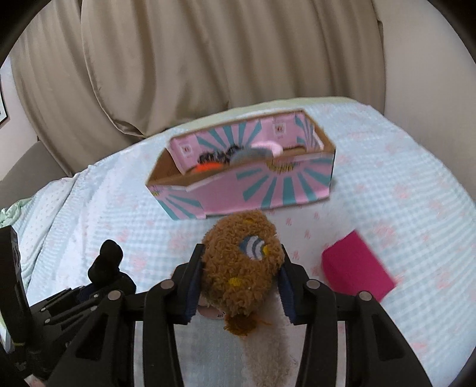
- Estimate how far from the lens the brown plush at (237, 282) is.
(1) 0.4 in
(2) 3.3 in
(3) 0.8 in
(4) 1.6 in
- 2
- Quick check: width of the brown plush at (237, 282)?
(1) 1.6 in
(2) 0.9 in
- 1
